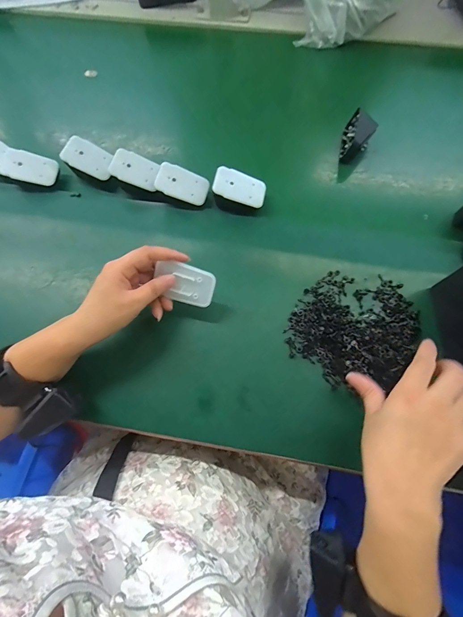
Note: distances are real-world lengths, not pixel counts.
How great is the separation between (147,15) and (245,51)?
197 millimetres

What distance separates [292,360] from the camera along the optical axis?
0.373m

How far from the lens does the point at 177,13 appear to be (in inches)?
22.20

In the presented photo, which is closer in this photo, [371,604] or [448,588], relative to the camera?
[371,604]

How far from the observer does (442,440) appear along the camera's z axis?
0.813 ft

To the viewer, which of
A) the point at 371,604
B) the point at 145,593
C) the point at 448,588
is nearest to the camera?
the point at 145,593

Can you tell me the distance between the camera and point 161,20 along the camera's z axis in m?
0.567

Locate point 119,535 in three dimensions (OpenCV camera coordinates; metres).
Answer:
(-0.086, 0.175, 0.241)

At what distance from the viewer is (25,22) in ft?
1.921

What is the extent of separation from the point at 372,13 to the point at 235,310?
0.512 meters

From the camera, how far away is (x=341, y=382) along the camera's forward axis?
14.08 inches

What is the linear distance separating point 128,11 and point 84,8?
0.081 m

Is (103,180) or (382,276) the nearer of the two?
(382,276)

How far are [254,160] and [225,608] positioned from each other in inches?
35.66

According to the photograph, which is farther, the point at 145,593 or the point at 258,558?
the point at 258,558

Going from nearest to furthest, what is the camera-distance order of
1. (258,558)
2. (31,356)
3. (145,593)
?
(145,593), (31,356), (258,558)

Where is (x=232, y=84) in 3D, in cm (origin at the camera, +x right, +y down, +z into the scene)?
(0.3, -51.6, 71.8)

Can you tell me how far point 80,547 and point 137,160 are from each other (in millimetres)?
423

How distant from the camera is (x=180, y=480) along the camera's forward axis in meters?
0.352

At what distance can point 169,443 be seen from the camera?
414mm

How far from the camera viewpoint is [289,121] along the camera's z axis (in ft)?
2.546

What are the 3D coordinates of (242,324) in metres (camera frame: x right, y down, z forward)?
(0.014, 0.020, 0.386)

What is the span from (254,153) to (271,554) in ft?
2.857
